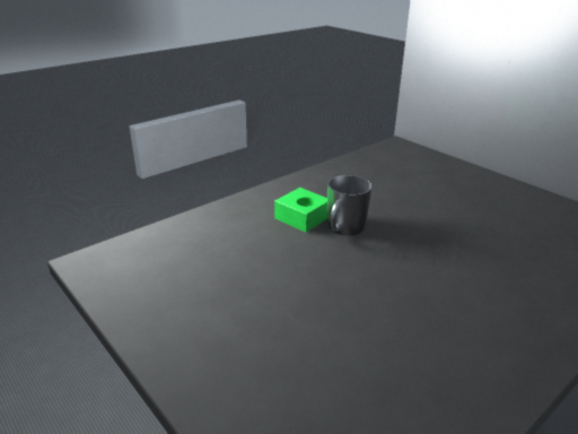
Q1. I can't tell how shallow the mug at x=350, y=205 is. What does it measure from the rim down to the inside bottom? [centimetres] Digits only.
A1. 8.8

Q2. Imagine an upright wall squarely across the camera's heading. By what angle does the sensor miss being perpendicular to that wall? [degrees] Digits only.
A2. 60

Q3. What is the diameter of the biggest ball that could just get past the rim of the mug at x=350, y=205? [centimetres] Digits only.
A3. 7.9

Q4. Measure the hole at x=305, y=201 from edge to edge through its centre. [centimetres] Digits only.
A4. 3.8

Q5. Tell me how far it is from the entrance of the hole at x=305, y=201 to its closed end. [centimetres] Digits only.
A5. 1.4

